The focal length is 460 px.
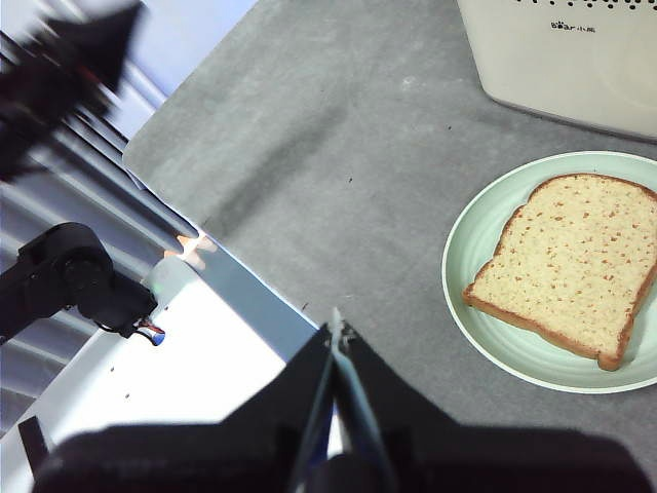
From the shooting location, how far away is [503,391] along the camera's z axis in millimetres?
348

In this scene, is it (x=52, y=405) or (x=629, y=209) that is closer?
(x=629, y=209)

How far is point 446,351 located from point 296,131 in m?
0.360

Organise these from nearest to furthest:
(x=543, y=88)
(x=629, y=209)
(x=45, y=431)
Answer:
1. (x=629, y=209)
2. (x=543, y=88)
3. (x=45, y=431)

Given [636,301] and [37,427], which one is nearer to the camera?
[636,301]

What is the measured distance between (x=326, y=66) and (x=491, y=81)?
0.921ft

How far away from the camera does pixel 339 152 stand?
1.817 feet

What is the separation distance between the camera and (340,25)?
685mm

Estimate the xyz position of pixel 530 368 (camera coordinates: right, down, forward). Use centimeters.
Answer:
(13.9, 8.9, 33.4)

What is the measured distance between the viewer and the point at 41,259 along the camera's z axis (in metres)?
0.483

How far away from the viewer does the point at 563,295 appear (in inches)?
13.36

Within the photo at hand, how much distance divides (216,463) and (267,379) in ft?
1.370

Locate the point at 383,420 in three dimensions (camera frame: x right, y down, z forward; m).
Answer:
(0.008, 0.030, 0.080)

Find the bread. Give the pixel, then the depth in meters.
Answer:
[570, 267], 0.347 meters

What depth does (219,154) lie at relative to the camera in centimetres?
66.6

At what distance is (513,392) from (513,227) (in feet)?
0.426

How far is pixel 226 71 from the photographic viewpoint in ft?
2.534

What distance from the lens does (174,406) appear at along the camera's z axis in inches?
19.17
